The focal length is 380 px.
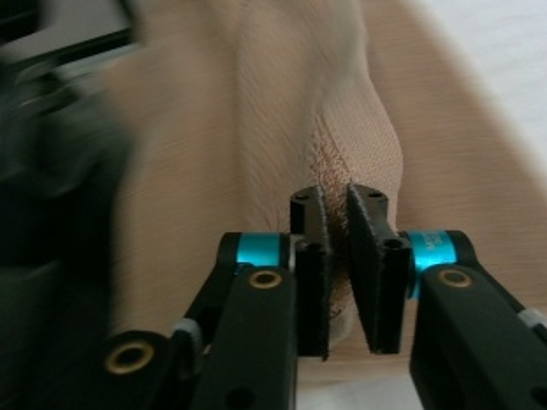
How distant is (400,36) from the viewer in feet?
0.816

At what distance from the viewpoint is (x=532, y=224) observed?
179mm

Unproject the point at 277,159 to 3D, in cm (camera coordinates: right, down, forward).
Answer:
(0.2, -2.1, 17.3)

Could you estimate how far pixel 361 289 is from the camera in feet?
0.302

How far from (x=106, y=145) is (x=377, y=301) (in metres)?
0.329

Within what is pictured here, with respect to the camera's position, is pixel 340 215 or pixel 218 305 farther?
pixel 340 215

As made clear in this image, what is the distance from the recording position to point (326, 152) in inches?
6.22

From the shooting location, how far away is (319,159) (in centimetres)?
15.7

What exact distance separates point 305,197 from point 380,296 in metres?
0.042

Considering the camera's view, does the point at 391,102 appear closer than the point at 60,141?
Yes

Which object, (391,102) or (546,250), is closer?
(546,250)

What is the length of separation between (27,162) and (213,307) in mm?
291

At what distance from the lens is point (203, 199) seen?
0.196 m

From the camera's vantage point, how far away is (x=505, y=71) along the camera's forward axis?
22.9cm

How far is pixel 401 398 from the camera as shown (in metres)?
0.156

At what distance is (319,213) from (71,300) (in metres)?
0.211

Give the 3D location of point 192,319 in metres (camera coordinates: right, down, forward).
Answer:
(-0.014, 0.020, 0.068)
